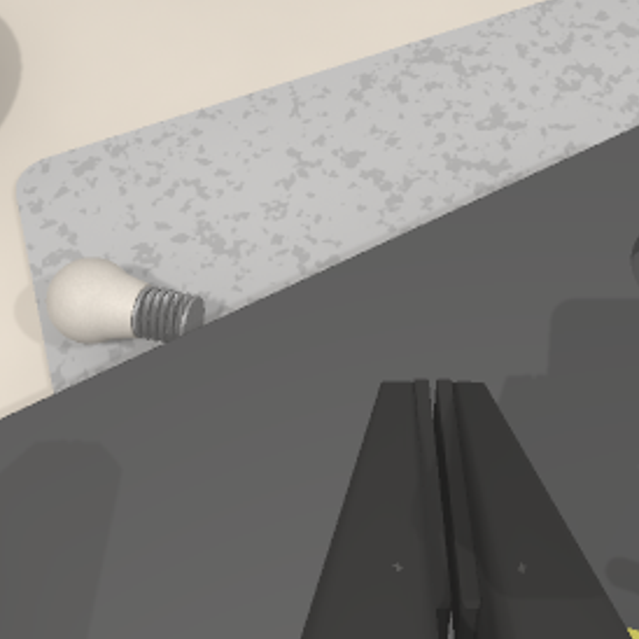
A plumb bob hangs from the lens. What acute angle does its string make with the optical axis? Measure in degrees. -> 29
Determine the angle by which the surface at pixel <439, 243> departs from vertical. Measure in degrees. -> 90
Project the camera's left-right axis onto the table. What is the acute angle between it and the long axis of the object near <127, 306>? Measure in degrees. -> 16
